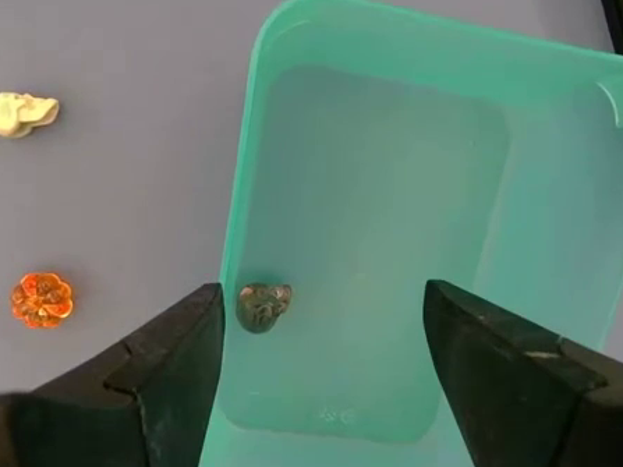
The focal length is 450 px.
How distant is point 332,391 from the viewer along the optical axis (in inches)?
8.51

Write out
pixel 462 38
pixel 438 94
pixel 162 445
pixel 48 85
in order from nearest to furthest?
pixel 162 445 → pixel 462 38 → pixel 48 85 → pixel 438 94

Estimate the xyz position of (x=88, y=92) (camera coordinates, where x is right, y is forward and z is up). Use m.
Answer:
(-0.087, 0.170, 0.055)

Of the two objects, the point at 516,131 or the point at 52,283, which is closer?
the point at 52,283

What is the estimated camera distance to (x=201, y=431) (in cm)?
8.6

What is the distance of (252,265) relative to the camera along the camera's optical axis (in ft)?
0.64

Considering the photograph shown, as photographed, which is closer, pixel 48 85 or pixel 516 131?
pixel 48 85

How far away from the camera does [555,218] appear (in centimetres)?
18.7

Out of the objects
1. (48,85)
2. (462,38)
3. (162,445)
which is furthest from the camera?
(48,85)

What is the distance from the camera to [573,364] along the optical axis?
0.07 m

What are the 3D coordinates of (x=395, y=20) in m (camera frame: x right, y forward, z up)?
(0.023, 0.125, 0.058)

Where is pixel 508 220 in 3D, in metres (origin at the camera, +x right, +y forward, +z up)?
(0.087, 0.209, 0.006)

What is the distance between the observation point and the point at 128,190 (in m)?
0.18

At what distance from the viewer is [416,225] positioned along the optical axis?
8.06 inches

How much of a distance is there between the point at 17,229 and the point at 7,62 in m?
0.07

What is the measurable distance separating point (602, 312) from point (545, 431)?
0.10 metres

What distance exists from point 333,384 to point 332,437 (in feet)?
0.10

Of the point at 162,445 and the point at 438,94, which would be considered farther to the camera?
the point at 438,94

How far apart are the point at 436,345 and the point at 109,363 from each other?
0.07 m

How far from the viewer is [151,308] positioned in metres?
0.19

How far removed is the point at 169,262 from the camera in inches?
7.47

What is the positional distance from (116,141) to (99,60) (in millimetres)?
31

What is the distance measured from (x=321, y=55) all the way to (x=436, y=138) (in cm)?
6.1
